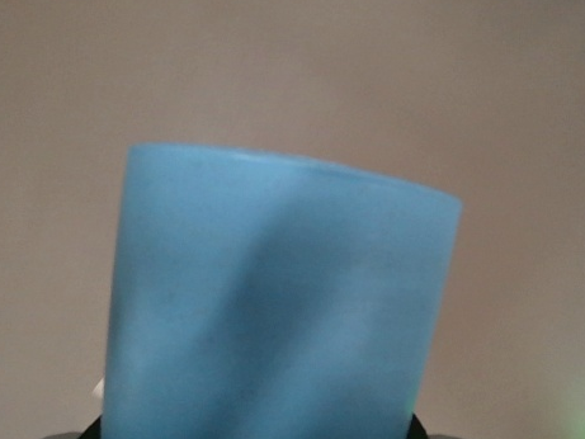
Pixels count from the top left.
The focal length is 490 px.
| farther object (the surface at (354, 142) | the surface at (117, 265)) | surface at (354, 142) |
| lens-to-surface at (88, 66) distance (centimetres) | 46.2 |
| real distance the surface at (415, 118) to the surface at (223, 229) (centimetres) | 37.8 |
| depth of the surface at (550, 213) (centimetres) | 45.4 |
| the surface at (223, 229) camera distance (centimetres) | 8.8 |
| est. distance the surface at (117, 265) to the surface at (88, 66) (centimetres) | 41.8 |
